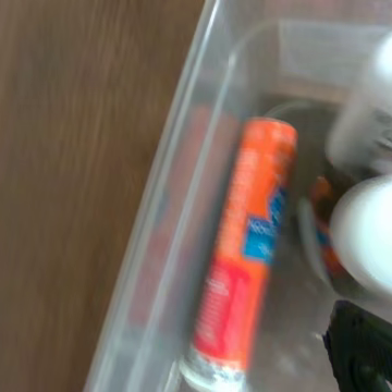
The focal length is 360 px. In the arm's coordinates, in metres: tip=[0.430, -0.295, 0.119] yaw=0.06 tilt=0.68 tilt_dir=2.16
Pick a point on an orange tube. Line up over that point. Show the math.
Orange tube: pixel (240, 250)
Going straight down, the gripper lands at: (225, 283)
Offset right in the picture ≈ 0.008 m
Offset up in the picture ≈ 0.017 m
Picture right, in the arm's axes = (cos(yaw), sin(yaw)) = (cos(0.06), sin(0.06)) = (0.998, 0.060)
Picture up, in the arm's axes = (-sin(yaw), cos(yaw)) = (-0.060, 0.998)
Move = offset right × picture right + offset up × picture up = 0.008 × (0.998, 0.060) + 0.017 × (-0.060, 0.998) = (0.007, 0.017) m
Target = tip + move = (0.430, -0.295) + (0.007, 0.017) = (0.437, -0.278) m
Length of the move = √(0.007² + 0.017²) = 0.018 m
Lined up before the move (within 0.02 m)? 0.018 < 0.02, so yes
